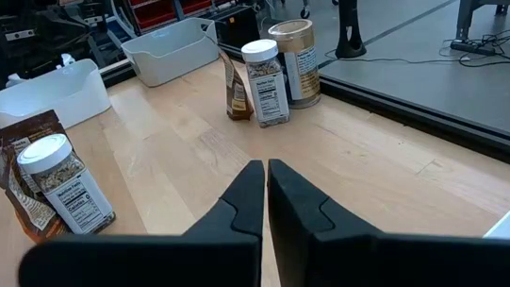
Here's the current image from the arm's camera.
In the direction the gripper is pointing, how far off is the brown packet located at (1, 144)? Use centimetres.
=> 17.3 centimetres forward.
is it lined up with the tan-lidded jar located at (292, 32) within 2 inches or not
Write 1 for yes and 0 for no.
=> 0
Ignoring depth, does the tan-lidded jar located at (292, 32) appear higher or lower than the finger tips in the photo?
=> The tan-lidded jar located at (292, 32) is higher in the photo.
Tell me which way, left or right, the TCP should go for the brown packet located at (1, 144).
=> For the brown packet located at (1, 144), it's left.
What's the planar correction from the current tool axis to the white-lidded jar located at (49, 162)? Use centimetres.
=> Move 17.5 centimetres left and 7.5 centimetres down.
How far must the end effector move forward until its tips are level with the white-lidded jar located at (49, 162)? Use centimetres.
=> Looks like 14.2 centimetres.
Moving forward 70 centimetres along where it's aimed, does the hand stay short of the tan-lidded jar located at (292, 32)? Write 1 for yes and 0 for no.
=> 0
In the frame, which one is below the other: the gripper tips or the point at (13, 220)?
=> In the frame, the point at (13, 220) is below the gripper tips.
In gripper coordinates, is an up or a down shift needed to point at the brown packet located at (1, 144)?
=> Move the gripper down.
